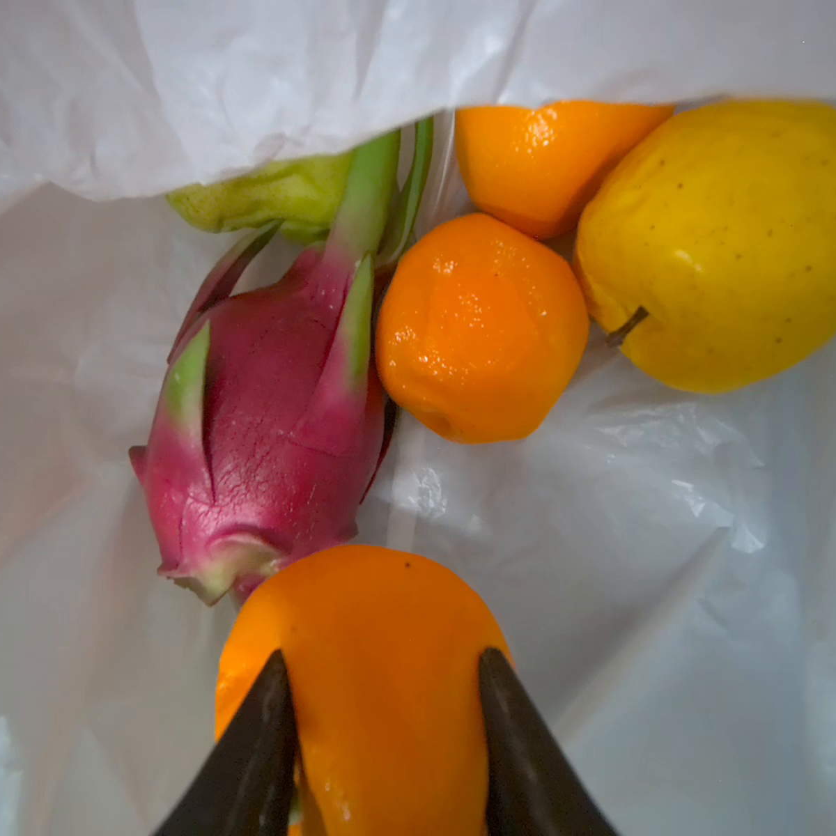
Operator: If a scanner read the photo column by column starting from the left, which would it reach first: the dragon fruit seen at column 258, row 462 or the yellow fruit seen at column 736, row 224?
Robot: the dragon fruit
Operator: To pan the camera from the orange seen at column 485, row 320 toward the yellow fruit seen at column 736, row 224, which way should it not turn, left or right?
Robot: left
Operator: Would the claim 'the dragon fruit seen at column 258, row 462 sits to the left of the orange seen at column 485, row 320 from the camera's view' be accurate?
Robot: yes
